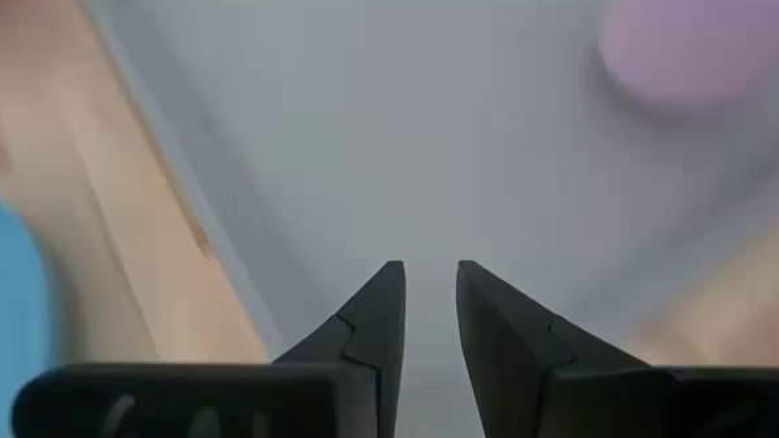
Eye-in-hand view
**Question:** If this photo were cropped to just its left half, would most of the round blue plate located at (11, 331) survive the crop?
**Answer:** Yes

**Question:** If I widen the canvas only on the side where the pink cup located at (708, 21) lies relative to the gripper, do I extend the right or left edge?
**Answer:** Right

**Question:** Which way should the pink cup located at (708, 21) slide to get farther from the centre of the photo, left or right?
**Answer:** Right

